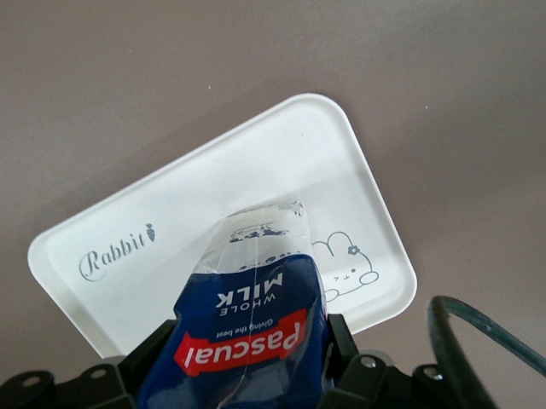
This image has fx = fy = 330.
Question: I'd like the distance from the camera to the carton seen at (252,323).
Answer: 5.2 inches.

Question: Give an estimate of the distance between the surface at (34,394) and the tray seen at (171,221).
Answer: 7.9 inches.

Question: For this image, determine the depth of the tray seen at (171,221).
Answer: 11.5 inches.

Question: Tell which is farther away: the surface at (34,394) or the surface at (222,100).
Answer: The surface at (222,100).

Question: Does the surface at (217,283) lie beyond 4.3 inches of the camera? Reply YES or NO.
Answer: YES.

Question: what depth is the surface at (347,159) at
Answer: 10.8 inches.

